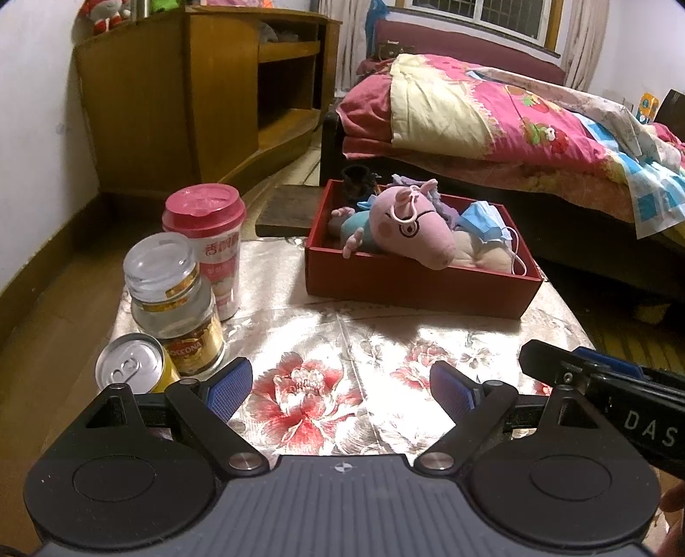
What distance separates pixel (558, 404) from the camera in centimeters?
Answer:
Maybe 7.4cm.
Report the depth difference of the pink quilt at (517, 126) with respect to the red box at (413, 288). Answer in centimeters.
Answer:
The pink quilt at (517, 126) is 12.0cm farther back.
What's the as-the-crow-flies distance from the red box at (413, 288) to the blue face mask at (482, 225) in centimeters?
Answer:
Roughly 11.2cm.
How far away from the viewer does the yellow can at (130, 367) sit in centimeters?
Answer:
Around 16.3cm.
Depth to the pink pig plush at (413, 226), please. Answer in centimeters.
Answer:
I'd estimate 30.5cm.
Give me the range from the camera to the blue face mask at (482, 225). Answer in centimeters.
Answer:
About 35.0cm from the camera.
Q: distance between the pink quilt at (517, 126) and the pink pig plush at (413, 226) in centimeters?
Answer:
Around 37.6cm, point to point.
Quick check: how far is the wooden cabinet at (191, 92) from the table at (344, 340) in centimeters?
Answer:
Somewhere around 65.1cm.
